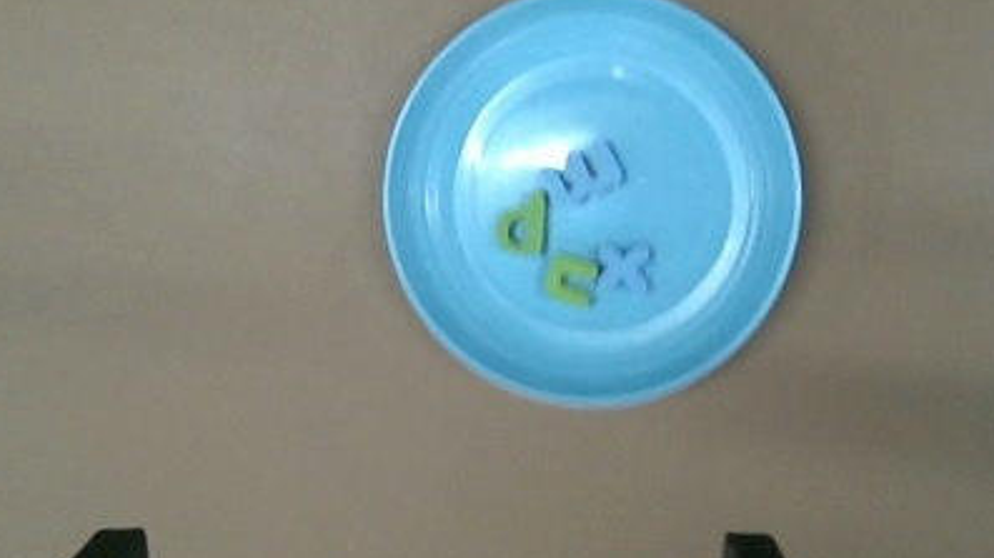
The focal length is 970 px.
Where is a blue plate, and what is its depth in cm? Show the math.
Location: (592, 183)
Edges: (384, 197), (799, 197)
Size in pixels = 799 - 384 = 415 px
True size ≈ 19.9 cm
Distance from the camera = focal length × true size / size in pixels = 970 × 19.9 / 415 = 46.5 cm
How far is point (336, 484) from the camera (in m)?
0.52
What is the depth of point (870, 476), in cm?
47.0
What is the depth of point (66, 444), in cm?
55.2
